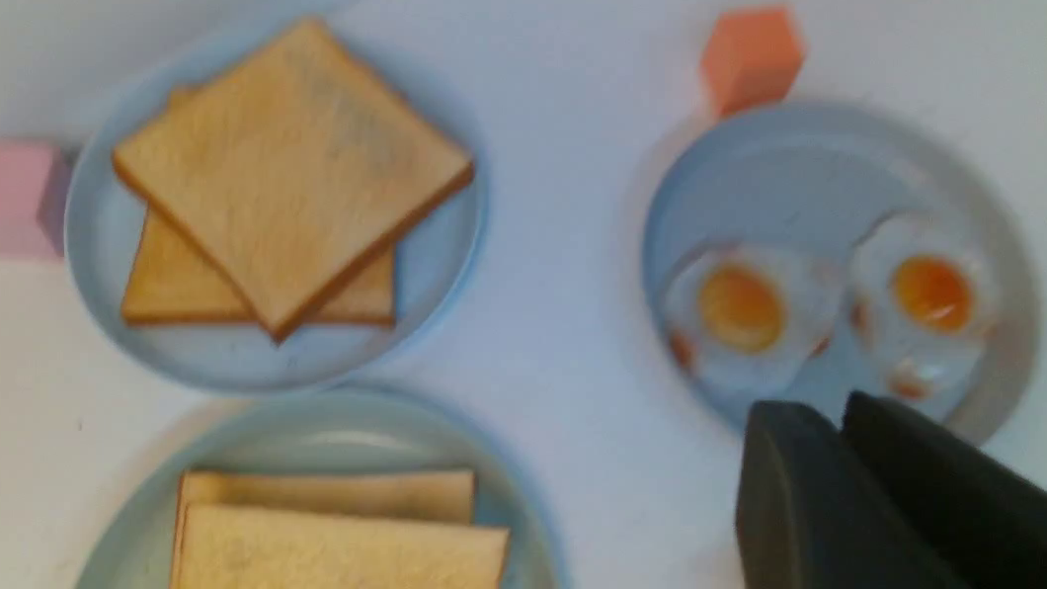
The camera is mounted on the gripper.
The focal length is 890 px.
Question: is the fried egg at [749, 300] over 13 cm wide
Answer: No.

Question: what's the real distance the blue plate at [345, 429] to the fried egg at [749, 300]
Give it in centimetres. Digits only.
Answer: 18.9

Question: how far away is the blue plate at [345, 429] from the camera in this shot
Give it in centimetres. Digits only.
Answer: 37.3

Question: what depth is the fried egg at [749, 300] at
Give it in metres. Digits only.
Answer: 0.406

